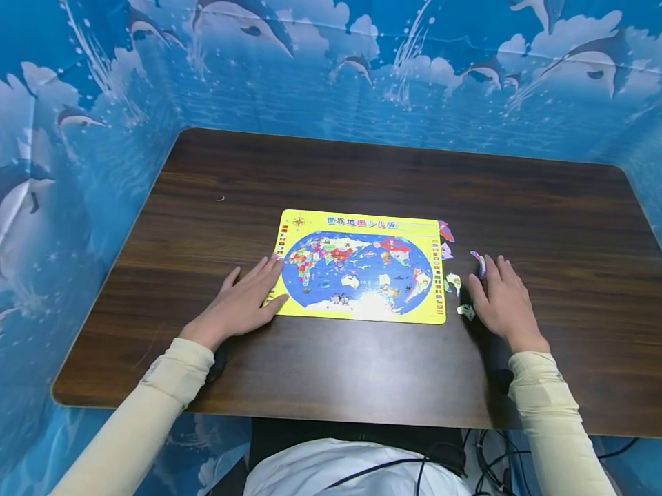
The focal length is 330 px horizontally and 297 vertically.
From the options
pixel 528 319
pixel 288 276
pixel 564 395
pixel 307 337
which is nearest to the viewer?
pixel 564 395

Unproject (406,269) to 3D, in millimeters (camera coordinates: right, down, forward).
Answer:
(132, 42, 563)

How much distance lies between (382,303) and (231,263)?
0.876 feet

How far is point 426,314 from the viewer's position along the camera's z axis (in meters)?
0.518

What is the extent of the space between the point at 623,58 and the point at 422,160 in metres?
0.375

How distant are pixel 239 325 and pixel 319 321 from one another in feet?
0.418

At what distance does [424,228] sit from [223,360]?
412 mm

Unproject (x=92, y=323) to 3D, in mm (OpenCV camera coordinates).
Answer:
(-362, 129, 534)

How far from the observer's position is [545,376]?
0.371 m

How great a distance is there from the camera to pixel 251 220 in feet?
2.038

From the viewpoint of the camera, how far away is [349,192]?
67.5 centimetres

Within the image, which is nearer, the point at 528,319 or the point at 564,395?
the point at 564,395

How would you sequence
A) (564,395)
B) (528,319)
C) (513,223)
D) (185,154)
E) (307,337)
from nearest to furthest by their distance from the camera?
1. (564,395)
2. (528,319)
3. (307,337)
4. (513,223)
5. (185,154)

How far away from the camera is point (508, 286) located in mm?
463

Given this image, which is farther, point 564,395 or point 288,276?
point 288,276

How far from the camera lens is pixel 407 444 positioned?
0.536 m

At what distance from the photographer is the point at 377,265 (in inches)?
22.29

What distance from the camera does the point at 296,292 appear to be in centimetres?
54.4

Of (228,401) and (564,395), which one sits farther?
(228,401)

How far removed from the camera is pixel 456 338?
0.502 meters

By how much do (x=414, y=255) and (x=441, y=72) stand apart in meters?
0.363

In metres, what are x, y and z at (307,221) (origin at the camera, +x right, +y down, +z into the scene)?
(-0.042, -0.054, 0.613)

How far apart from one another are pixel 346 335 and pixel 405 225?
25.0 cm
